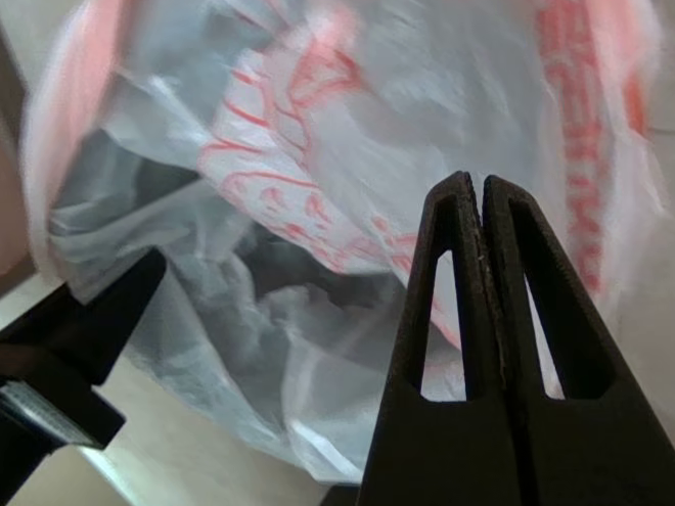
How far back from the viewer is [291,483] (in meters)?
0.94

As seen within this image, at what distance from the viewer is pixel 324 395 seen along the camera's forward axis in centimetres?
32.3

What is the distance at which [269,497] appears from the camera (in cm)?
98.8

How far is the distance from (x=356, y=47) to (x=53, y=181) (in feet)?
0.55

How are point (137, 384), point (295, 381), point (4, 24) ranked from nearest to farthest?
point (295, 381) → point (4, 24) → point (137, 384)

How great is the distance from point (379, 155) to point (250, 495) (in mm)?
897

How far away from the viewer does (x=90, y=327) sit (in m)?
0.34

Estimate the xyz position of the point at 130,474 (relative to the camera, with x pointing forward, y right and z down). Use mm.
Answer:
(1165, -339, 367)

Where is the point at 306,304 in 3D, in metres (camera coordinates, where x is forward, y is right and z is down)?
(0.363, -0.016, 0.027)

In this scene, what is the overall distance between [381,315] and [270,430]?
0.08m

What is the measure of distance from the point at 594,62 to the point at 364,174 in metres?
0.08

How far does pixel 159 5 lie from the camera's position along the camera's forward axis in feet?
0.72

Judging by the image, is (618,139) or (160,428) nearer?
(618,139)

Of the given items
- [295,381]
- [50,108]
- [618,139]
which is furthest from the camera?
[295,381]

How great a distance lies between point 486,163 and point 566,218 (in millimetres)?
35

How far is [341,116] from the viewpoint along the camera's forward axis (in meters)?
0.22

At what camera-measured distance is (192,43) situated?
233mm

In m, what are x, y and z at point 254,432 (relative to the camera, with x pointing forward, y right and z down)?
(0.359, -0.042, 0.094)

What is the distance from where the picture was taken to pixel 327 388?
0.32 m

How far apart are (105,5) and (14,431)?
201 mm

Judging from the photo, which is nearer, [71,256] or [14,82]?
[71,256]

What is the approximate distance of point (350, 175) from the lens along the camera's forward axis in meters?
0.22

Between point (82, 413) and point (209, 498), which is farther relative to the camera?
point (209, 498)
